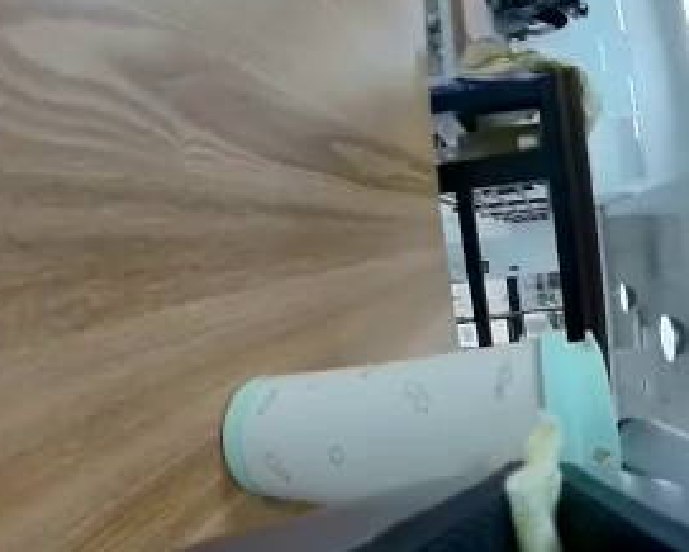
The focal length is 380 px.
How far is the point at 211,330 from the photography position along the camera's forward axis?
0.212 m

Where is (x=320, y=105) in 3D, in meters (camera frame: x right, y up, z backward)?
(-0.026, 0.135, -0.312)

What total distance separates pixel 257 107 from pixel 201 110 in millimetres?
47

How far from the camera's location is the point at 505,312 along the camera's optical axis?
649.2cm

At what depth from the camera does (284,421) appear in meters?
0.188

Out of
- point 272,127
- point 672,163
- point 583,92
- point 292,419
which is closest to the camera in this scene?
point 292,419

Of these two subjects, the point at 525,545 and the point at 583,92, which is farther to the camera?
the point at 583,92

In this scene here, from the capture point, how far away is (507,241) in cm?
616.4

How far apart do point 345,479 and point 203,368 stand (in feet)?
0.294

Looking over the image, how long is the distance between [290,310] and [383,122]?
25.6 centimetres

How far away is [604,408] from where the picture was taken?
11.4 centimetres

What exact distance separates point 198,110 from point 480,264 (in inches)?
23.29

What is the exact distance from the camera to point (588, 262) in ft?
1.882

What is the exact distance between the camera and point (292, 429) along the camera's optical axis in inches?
7.22

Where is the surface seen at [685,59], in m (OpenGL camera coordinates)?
(3.967, 2.950, -3.138)

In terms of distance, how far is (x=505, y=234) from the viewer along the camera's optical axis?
615.9 cm

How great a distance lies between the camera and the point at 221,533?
18.9 centimetres

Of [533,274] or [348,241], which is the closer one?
[348,241]

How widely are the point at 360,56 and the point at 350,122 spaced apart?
0.086 m

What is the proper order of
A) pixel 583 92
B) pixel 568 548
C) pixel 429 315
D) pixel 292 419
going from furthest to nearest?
pixel 583 92 → pixel 429 315 → pixel 292 419 → pixel 568 548

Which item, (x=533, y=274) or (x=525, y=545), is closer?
(x=525, y=545)

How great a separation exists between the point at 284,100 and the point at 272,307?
0.462 feet

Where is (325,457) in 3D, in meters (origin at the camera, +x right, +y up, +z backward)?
(-0.012, -0.079, -0.170)
